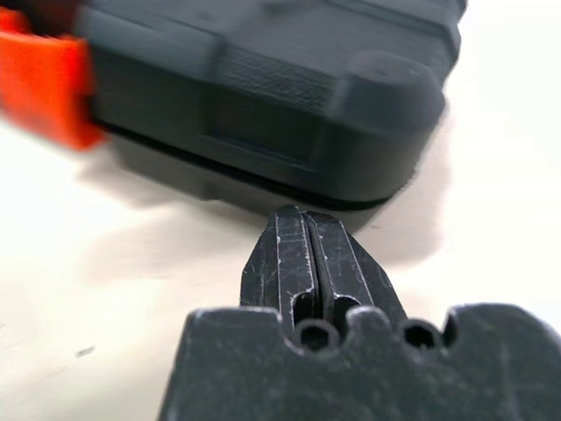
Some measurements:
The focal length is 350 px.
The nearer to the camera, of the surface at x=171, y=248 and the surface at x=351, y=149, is the surface at x=351, y=149.
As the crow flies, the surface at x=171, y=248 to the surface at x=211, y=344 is eight centimetres.
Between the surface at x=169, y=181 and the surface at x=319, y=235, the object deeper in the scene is the surface at x=169, y=181.
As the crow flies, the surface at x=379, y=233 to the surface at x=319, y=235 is seven centimetres.
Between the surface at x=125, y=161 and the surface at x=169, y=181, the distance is two centimetres.
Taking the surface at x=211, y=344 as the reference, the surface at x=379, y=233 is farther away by nine centimetres.
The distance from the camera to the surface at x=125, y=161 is fourteen centimetres.
